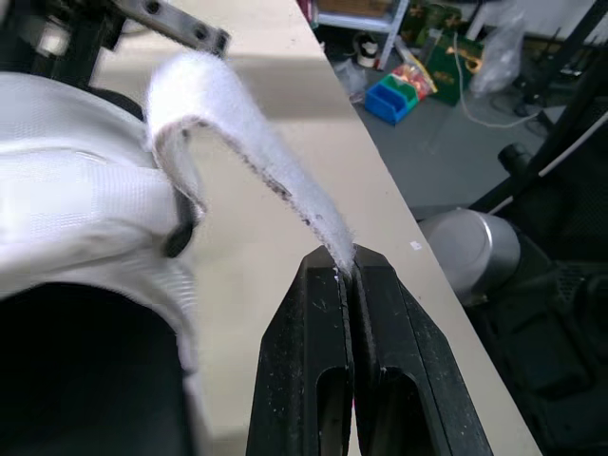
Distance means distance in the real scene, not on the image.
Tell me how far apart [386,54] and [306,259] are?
1622mm

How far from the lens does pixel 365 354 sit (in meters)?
0.06

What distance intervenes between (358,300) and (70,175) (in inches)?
2.87

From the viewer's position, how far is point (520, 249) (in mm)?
344

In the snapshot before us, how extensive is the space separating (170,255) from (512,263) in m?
0.32

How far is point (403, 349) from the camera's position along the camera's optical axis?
62mm

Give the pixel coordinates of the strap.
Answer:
(247,142)

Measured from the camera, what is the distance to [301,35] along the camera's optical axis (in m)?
0.31

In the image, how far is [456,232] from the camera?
35.7 cm

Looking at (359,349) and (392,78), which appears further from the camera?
(392,78)

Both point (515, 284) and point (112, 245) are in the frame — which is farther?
point (515, 284)

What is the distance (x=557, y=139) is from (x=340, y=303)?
51.2cm

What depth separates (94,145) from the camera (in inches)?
4.14

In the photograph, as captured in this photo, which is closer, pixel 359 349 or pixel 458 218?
pixel 359 349

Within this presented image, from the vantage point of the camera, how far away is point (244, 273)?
0.17 meters

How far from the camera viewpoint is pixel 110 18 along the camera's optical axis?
145mm

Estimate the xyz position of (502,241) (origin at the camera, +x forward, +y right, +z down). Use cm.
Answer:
(33.9, 17.9, 1.2)

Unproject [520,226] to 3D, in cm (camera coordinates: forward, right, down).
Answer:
(38.8, 22.5, -0.2)
